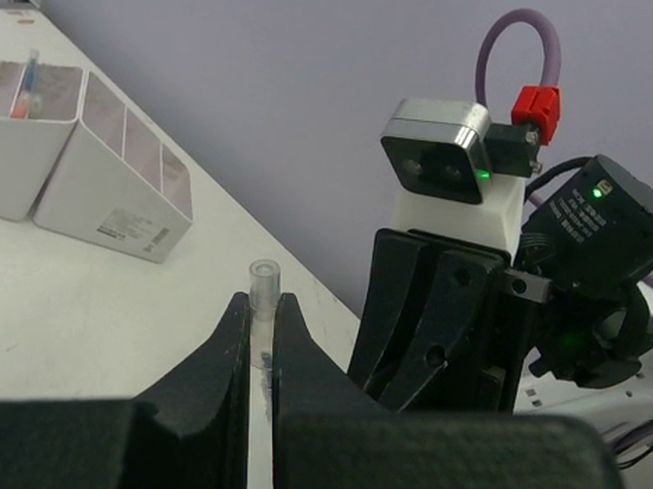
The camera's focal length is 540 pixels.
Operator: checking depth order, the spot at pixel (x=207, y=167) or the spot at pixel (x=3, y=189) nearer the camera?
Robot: That's the spot at pixel (x=3, y=189).
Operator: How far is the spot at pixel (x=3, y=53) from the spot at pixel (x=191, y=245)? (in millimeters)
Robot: Best guess: 348mm.
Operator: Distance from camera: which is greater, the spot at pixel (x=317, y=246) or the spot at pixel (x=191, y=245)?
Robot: The spot at pixel (x=317, y=246) lies farther out.
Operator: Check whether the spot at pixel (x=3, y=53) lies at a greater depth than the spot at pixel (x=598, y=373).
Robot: yes
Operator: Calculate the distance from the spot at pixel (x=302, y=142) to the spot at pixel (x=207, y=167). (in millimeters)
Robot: Looks like 162mm.
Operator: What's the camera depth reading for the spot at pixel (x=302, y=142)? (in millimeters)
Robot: Somewhere near 760mm.
